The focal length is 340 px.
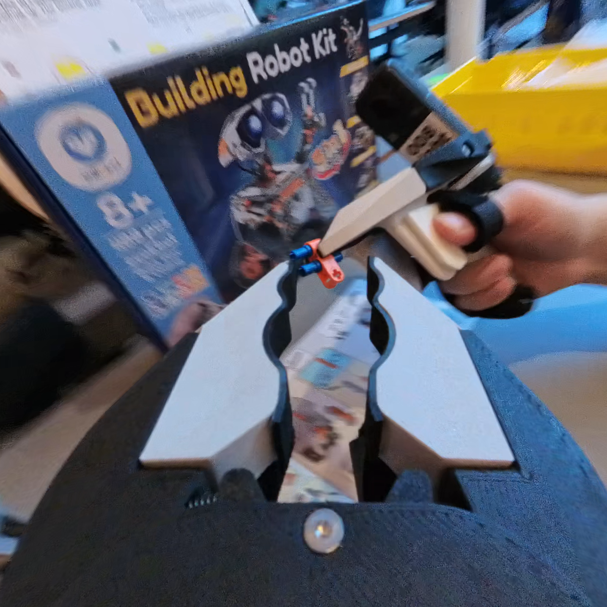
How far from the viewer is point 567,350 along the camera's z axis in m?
0.243

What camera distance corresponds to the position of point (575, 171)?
412 mm

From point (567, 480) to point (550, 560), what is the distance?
0.049 ft

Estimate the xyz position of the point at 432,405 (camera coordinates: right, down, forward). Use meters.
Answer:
(0.028, 0.022, 0.072)

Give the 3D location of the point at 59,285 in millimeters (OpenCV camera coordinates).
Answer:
(-1336, -101, 2022)

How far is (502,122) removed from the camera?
428mm

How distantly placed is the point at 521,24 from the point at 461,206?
137.9 centimetres

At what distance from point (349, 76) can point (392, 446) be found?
362mm

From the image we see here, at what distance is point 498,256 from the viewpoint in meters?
0.189

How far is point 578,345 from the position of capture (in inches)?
9.54

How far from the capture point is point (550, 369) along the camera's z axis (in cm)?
23.6

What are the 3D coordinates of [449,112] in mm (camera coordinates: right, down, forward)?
(106, -138, 233)

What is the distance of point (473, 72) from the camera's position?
0.565 meters

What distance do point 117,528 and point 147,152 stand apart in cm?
23.2

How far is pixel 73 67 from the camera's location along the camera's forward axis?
0.293m

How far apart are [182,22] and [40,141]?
0.256m

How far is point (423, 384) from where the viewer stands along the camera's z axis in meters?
0.076

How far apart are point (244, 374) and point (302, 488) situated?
16.0cm
